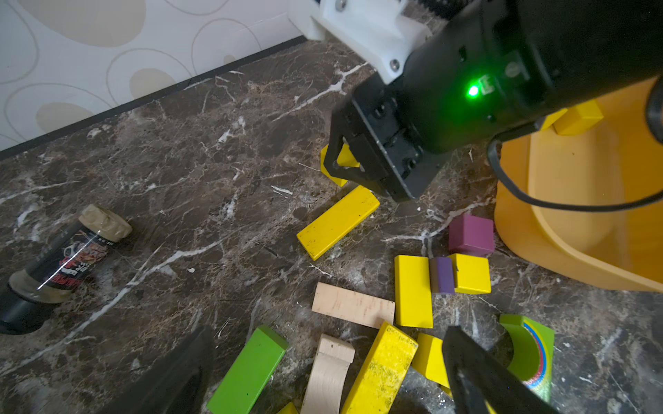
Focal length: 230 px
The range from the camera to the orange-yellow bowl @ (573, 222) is 0.26 m.
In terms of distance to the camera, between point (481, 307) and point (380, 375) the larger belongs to point (481, 307).
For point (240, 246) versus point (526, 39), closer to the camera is point (526, 39).
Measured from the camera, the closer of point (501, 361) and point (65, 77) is point (501, 361).
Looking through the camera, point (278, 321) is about 0.22 m away.
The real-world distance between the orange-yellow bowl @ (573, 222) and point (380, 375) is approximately 0.27 m.
